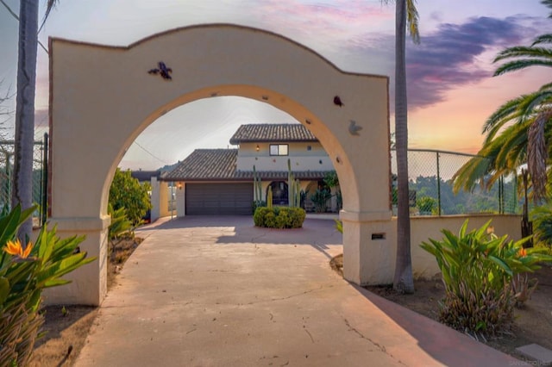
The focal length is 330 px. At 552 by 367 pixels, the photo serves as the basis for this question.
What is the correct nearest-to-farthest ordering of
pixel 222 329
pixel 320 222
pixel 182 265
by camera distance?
pixel 222 329, pixel 182 265, pixel 320 222

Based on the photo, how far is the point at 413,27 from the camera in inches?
269

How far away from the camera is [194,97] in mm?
6516

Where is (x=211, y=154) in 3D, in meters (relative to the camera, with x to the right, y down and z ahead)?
(-5.91, -2.66, 30.17)

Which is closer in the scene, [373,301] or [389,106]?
[373,301]

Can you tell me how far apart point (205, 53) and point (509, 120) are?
29.7 feet

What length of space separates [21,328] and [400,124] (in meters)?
6.46

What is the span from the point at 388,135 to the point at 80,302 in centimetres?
670

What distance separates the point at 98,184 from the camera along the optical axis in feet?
18.6

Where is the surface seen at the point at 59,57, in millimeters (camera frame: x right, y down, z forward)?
(-3753, -2186, 5676)

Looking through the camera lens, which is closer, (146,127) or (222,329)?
(222,329)

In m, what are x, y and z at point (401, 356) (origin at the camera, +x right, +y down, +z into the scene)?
(1.51, 2.08, 3.94)

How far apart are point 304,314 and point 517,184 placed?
8861 millimetres

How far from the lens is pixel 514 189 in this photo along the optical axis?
9539mm

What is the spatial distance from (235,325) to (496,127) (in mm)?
9744

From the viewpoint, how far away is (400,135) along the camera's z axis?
257 inches

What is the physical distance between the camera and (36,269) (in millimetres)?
2945

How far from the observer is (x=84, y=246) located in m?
5.61

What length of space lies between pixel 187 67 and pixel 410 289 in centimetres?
604

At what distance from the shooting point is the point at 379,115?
709cm

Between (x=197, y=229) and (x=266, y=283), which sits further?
(x=197, y=229)

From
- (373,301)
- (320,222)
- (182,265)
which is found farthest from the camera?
(320,222)

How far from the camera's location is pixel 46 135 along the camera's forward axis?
582cm
